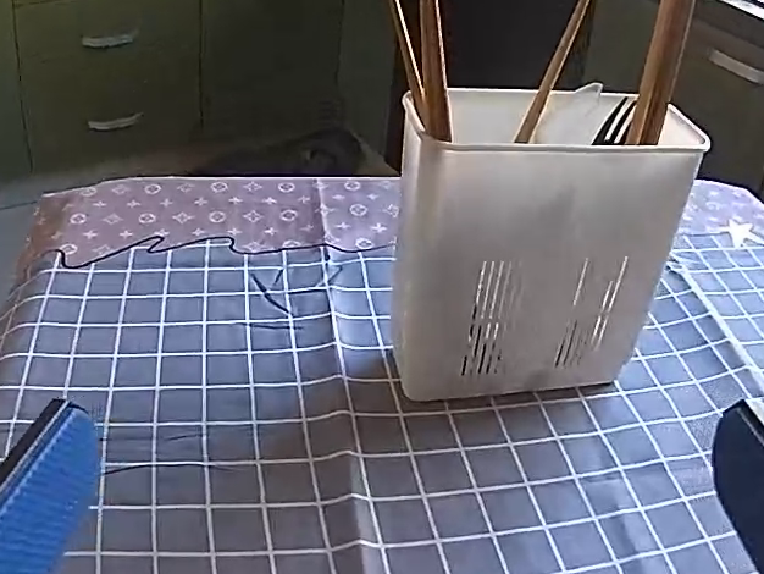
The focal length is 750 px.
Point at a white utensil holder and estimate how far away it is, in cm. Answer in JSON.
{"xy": [529, 253], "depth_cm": 35.0}
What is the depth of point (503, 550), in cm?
31.7
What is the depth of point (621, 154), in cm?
32.8
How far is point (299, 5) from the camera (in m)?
1.92
